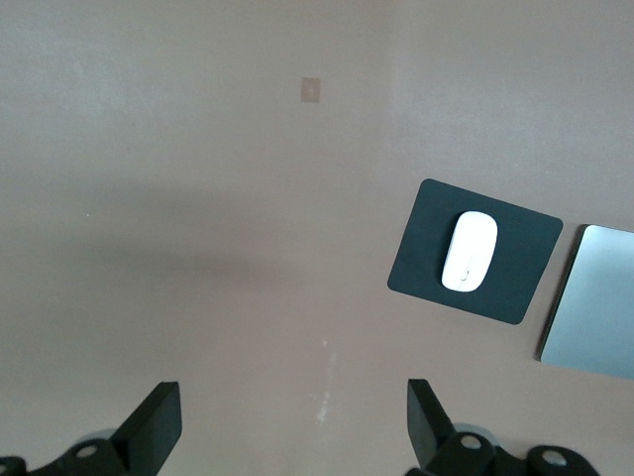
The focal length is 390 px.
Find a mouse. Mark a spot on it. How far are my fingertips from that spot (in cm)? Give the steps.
Where the fingertips would meet: at (296, 387), depth ≈ 16.4 cm
Mouse: at (472, 247), depth ≈ 51.1 cm
Ahead = object depth − fingertip depth = 51.1 − 16.4 = 34.7 cm
Right of the fingertips ≈ 21.3 cm
Down from the fingertips ≈ -5.5 cm
Total distance = √(ahead² + right² + down²) = √(34.7² + 21.3² + (-5.5)²) = 41.1 cm
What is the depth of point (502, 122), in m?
0.497
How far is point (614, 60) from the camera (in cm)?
47.9
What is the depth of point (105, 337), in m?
0.564
